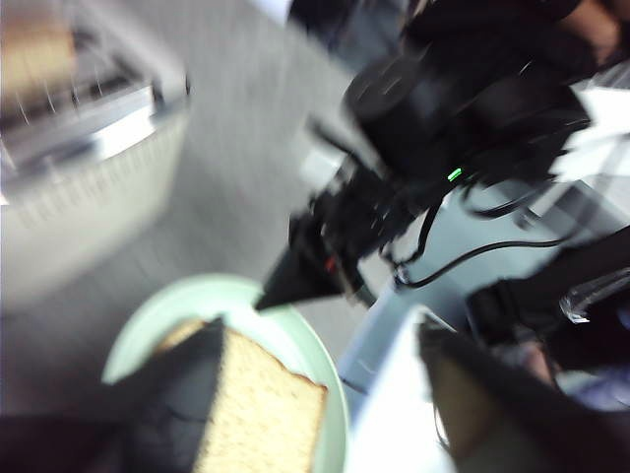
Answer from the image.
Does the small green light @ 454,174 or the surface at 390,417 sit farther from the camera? The surface at 390,417 is further.
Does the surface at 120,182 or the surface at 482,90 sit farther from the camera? The surface at 120,182 is further.
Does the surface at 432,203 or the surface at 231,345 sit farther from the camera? The surface at 231,345 is further.
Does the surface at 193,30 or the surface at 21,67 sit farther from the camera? The surface at 193,30 is further.
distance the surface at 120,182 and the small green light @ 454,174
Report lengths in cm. Approximately 30.2 centimeters.
